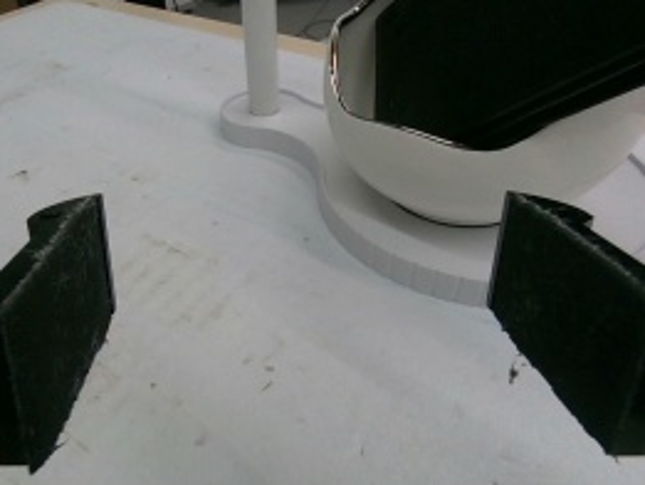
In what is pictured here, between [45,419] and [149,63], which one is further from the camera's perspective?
[149,63]

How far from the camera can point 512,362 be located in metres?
0.215

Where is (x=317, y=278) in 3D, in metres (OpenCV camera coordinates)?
(-0.003, 0.017, 0.249)

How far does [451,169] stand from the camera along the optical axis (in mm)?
211

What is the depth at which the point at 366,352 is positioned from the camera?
21.6cm

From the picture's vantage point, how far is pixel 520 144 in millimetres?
199

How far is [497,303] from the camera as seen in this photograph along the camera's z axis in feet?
0.387

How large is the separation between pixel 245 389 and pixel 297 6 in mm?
2695

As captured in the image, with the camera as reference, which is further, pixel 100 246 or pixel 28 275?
pixel 100 246

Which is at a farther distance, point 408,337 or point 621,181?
point 621,181

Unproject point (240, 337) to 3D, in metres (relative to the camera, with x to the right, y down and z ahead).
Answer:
(-0.034, 0.040, 0.220)

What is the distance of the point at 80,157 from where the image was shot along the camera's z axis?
0.331 m

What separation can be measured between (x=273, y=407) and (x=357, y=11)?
0.188m

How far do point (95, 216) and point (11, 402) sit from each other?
41mm

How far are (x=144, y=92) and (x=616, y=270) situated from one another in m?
0.389

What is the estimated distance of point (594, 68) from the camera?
0.172 meters

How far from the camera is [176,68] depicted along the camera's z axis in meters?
0.442

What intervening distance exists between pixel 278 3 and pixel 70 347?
2.823 meters

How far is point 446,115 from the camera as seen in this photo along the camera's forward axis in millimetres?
228

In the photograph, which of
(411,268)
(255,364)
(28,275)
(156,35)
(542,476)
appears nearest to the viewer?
(28,275)

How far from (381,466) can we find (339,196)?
0.449ft

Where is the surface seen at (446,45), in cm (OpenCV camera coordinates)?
(5.1, -8.2, 23.4)

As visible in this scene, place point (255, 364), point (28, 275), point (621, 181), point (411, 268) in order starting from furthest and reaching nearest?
point (621, 181) → point (411, 268) → point (255, 364) → point (28, 275)
